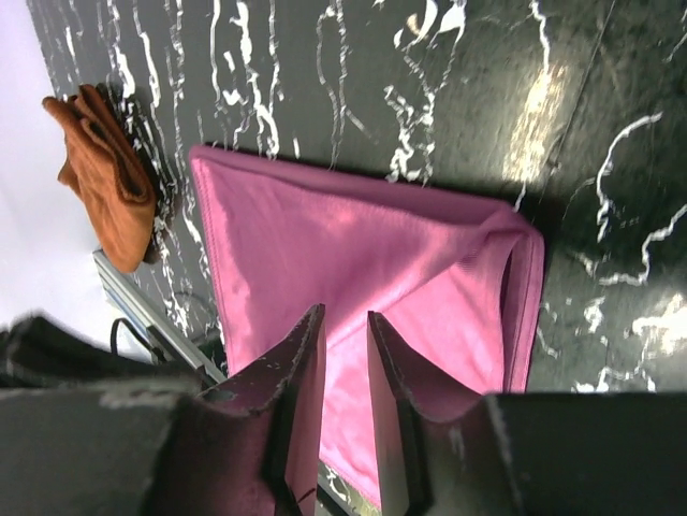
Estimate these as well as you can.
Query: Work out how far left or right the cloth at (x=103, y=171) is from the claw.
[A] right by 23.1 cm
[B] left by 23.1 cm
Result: B
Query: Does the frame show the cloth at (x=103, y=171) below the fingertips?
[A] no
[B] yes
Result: A
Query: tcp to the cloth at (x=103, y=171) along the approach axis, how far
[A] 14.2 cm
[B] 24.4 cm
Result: B
